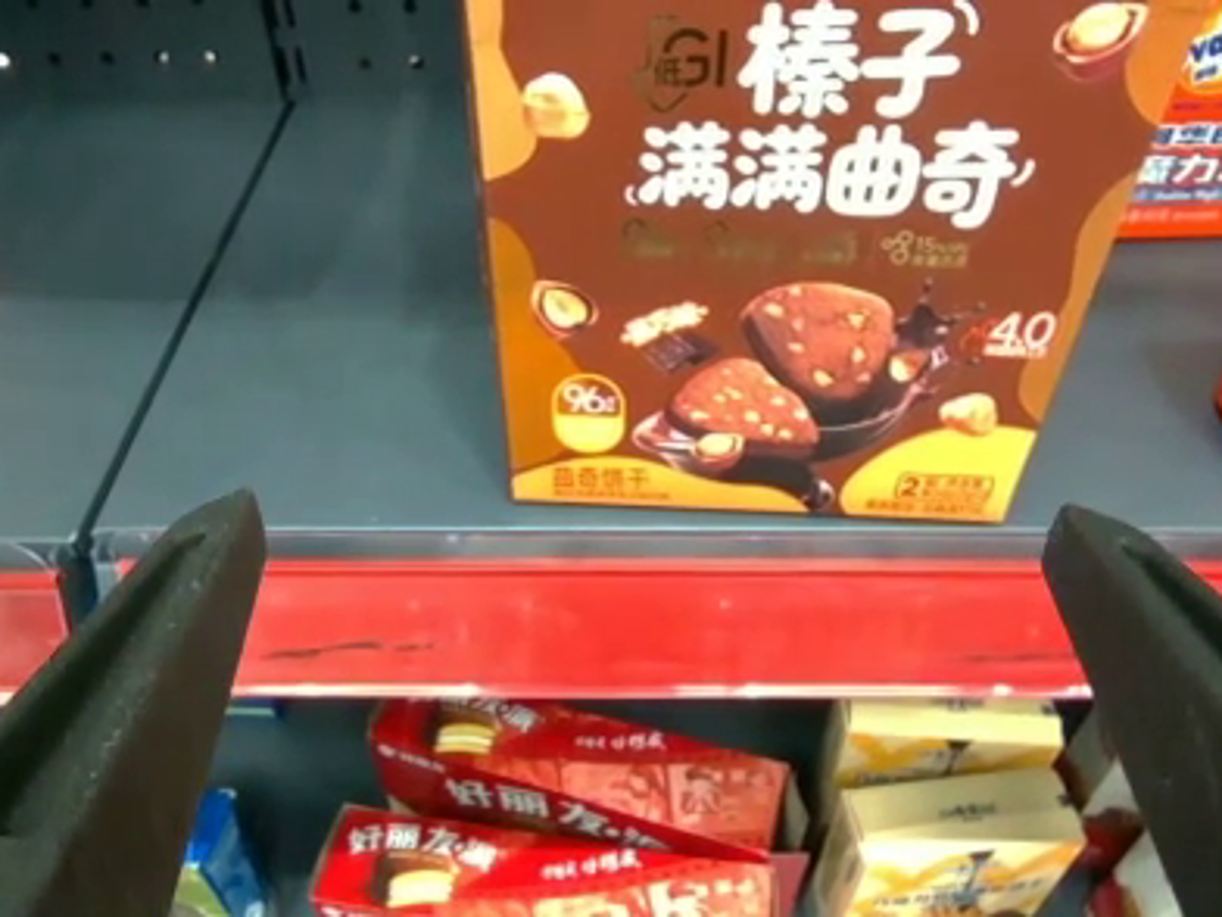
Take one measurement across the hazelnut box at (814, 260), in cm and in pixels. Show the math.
Real size ≈ 12.9 cm
Edges: (490, 260), (1105, 260)
Size in the image = 1105 − 490 = 615 px
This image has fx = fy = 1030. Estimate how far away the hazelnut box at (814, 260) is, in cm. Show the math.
Depth = focal length × real size / size in the image = 1030 × 12.9 / 615 = 21.6 cm
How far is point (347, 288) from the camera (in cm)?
37.0
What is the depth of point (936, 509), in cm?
27.3
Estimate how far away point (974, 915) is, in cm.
57.1
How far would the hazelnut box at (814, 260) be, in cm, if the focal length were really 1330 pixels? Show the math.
Depth = focal length × real size / size in the image = 1330 × 12.9 / 615 = 27.9 cm
